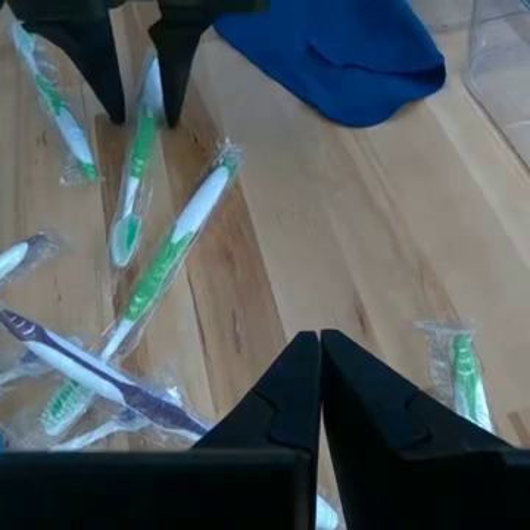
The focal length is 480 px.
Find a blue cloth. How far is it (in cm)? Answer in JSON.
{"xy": [348, 50], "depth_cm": 34.1}
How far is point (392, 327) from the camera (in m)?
0.240
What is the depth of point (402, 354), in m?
0.232
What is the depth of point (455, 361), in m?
0.226
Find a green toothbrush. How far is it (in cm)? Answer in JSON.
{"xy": [69, 402], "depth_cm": 22.0}
